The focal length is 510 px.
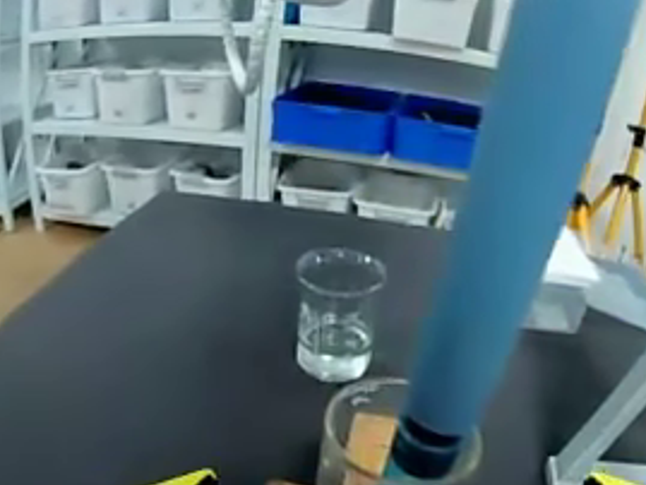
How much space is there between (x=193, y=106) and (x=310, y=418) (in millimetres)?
1715

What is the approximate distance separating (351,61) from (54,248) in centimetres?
158.9

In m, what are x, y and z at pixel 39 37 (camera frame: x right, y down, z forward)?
(-1.271, -0.921, 1.853)

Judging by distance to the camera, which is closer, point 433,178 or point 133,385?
point 133,385

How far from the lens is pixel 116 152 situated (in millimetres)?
2291

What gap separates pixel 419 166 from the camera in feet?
5.608

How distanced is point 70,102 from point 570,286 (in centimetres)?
222.5

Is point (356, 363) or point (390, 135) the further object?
point (390, 135)

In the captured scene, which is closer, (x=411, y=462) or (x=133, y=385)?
(x=411, y=462)

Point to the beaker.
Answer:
(339, 315)

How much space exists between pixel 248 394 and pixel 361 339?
3.65 inches

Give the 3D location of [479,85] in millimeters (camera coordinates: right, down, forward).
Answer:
(668, -715, 2110)

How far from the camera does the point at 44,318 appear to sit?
418 mm

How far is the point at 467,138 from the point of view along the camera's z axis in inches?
63.32

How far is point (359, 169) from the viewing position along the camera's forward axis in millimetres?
2079

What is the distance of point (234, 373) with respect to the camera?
37.6 centimetres

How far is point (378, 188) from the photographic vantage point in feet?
6.691

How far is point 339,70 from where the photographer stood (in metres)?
2.227
